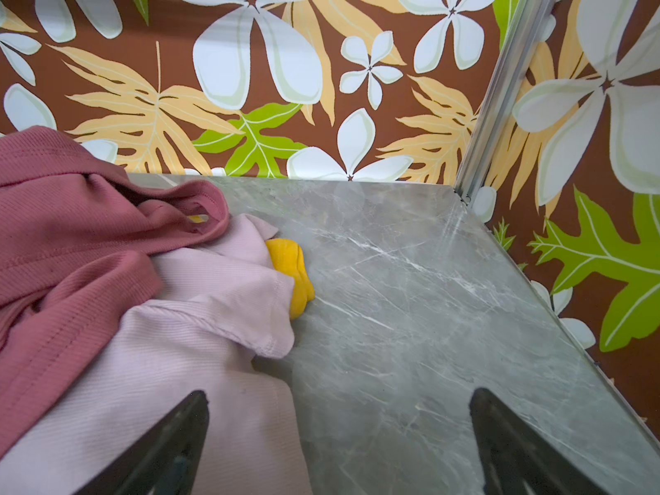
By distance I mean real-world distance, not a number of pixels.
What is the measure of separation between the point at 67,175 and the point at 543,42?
0.55 meters

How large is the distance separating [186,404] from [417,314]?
0.23 meters

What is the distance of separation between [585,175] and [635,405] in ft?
0.75

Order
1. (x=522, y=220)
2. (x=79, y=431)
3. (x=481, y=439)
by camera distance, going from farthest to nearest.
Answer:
(x=522, y=220)
(x=79, y=431)
(x=481, y=439)

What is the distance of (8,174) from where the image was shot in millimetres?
161

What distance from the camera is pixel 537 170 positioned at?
0.38 m

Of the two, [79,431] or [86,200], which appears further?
[86,200]

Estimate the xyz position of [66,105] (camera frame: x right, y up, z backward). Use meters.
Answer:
(-0.397, 0.201, -0.430)

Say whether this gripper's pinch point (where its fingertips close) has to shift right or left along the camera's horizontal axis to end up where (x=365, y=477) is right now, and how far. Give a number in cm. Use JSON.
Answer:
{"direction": "right", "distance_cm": 2.1}

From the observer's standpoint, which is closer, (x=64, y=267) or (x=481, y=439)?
(x=481, y=439)

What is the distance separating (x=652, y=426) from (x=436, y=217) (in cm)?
29.0

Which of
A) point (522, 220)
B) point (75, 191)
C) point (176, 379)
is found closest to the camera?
point (176, 379)

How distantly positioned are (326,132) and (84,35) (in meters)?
0.35

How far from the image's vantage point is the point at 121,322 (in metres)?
0.14

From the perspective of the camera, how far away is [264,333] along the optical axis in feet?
0.58

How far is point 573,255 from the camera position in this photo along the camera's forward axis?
325 millimetres

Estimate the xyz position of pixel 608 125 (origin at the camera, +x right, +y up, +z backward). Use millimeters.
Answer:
(297, 122, -286)

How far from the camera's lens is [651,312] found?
248mm

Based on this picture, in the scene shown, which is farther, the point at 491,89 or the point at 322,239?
the point at 491,89

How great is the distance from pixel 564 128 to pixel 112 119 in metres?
0.65

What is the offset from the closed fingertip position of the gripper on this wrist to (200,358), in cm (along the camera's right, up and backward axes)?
(-6.6, -0.2, -4.7)

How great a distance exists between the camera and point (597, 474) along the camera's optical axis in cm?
18.4

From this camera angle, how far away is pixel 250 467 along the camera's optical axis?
0.447ft

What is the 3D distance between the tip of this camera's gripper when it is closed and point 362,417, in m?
0.13

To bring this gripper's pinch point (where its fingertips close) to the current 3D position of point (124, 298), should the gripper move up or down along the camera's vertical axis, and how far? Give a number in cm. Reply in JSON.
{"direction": "up", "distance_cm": 2.6}

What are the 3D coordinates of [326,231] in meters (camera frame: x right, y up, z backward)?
(-0.004, 0.020, -0.368)

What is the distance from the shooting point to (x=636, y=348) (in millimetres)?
260
